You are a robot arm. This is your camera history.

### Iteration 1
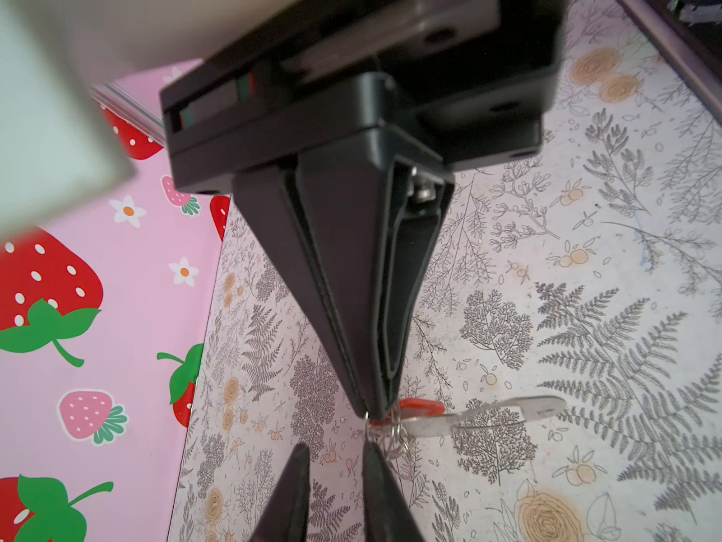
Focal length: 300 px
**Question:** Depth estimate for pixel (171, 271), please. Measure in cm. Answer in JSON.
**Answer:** {"result_cm": 60.6}


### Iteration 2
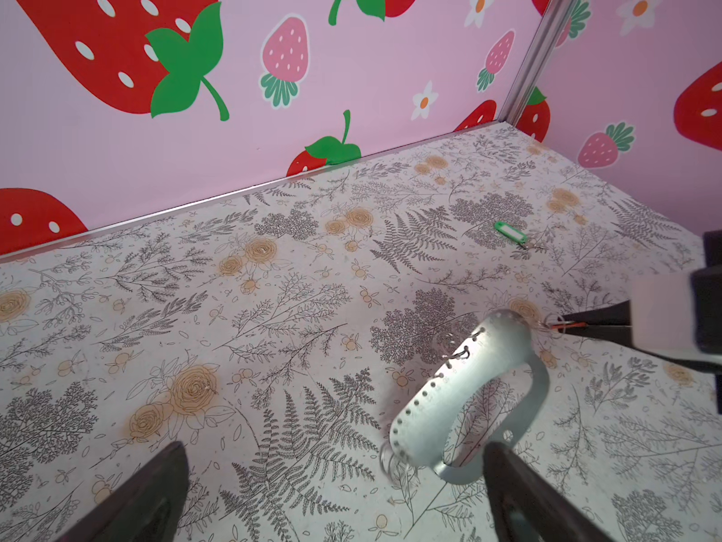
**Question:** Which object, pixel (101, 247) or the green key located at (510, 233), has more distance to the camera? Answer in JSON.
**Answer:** {"result": "green key located at (510, 233)"}

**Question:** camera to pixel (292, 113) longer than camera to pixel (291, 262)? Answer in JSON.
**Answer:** {"result": true}


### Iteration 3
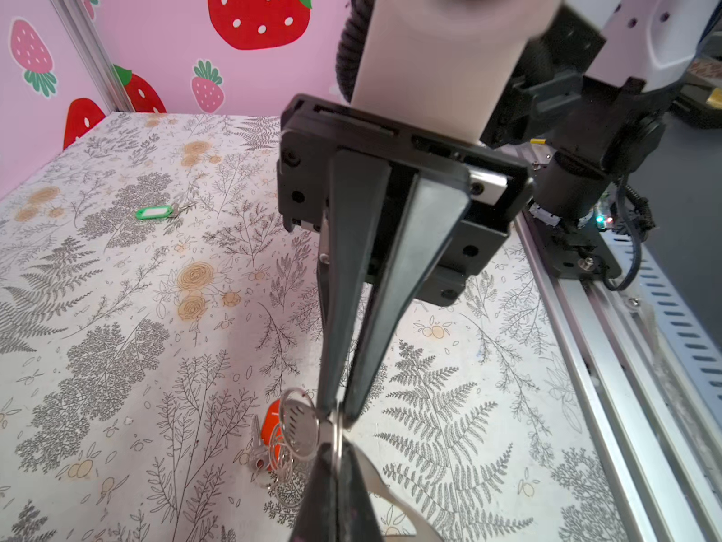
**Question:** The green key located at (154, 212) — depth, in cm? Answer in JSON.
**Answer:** {"result_cm": 38.4}


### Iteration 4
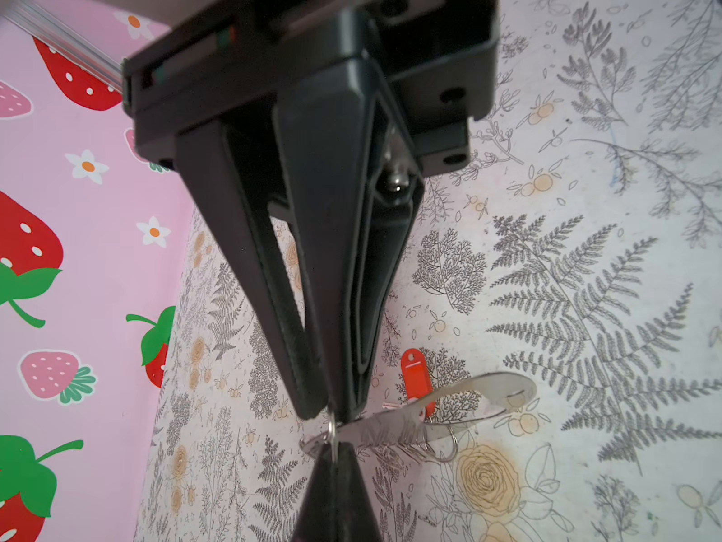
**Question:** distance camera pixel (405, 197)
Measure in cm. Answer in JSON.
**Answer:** {"result_cm": 10.5}

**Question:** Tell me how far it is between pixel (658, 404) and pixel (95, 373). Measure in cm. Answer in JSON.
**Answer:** {"result_cm": 66.7}

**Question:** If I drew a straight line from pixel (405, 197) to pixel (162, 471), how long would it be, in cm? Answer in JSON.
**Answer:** {"result_cm": 53.5}


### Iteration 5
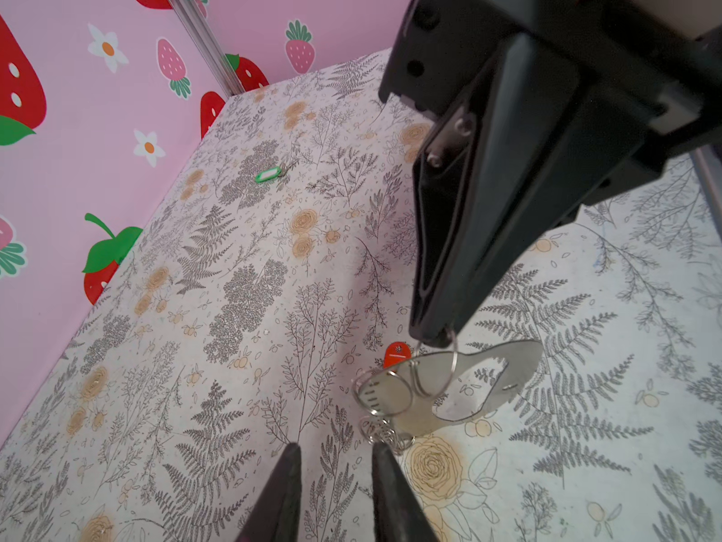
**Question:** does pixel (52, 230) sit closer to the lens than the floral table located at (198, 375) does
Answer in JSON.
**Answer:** {"result": false}


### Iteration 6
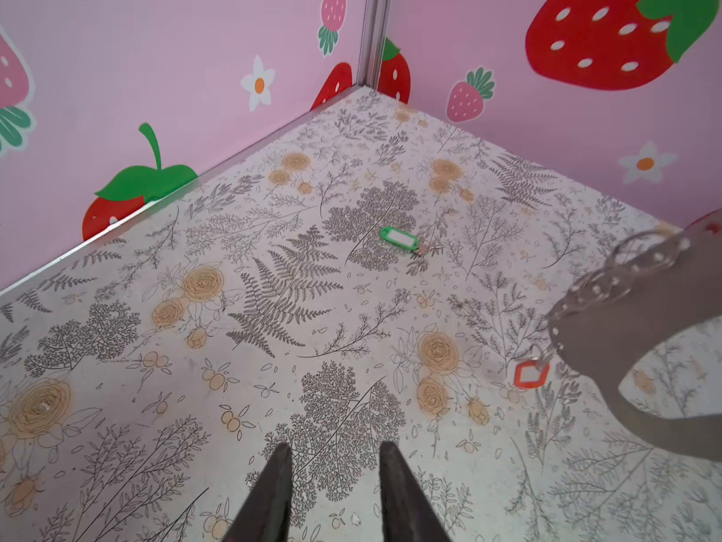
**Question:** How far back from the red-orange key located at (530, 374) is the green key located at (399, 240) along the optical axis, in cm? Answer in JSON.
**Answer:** {"result_cm": 7.1}

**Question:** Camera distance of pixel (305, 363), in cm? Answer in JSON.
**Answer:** {"result_cm": 26.3}

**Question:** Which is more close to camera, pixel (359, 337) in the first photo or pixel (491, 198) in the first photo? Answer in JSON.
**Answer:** {"result": "pixel (359, 337) in the first photo"}

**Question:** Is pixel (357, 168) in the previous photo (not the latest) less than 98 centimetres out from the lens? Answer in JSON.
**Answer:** {"result": true}

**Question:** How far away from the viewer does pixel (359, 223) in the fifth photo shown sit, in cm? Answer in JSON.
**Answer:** {"result_cm": 36.0}

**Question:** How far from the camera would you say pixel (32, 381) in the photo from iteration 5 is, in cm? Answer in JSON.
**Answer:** {"result_cm": 39.9}

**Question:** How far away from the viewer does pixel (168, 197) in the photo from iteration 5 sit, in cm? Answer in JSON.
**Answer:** {"result_cm": 54.6}

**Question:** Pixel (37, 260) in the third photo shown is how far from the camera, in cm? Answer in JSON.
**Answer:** {"result_cm": 32.9}

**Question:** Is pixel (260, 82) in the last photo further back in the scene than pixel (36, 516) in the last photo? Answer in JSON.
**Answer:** {"result": true}

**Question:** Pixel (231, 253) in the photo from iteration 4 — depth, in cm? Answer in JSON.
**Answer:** {"result_cm": 8.1}

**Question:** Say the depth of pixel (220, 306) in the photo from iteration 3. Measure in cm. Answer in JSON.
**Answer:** {"result_cm": 30.0}

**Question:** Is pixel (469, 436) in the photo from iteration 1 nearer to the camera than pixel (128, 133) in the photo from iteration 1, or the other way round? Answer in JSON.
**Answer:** {"result": "pixel (469, 436) in the photo from iteration 1"}

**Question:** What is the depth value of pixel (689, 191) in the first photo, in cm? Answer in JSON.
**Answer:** {"result_cm": 25.2}

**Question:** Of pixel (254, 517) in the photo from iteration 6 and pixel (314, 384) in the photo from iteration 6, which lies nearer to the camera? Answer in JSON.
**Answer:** {"result": "pixel (254, 517) in the photo from iteration 6"}

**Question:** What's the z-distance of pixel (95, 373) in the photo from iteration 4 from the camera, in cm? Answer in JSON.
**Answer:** {"result_cm": 46.0}

